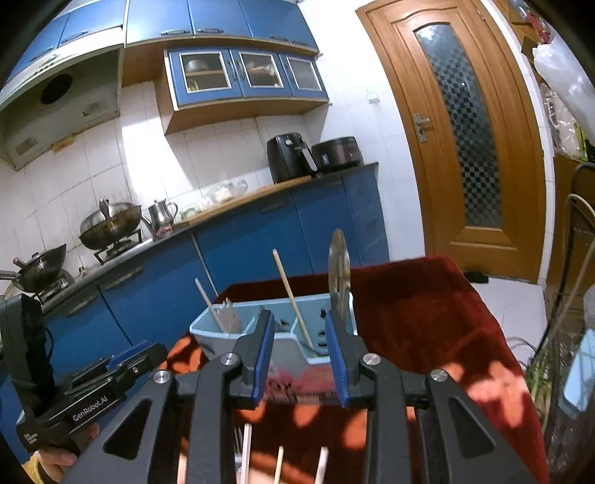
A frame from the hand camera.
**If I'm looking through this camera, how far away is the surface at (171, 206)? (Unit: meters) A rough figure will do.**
About 1.01 meters.

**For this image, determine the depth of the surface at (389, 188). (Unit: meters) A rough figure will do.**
About 1.41 meters.

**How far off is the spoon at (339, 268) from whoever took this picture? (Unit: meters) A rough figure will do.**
About 0.23 meters.

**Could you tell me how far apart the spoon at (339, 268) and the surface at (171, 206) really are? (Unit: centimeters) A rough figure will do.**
About 107 centimeters.

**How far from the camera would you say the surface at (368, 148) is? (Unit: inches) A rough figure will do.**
About 54 inches.

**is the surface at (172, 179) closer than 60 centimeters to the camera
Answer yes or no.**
No.

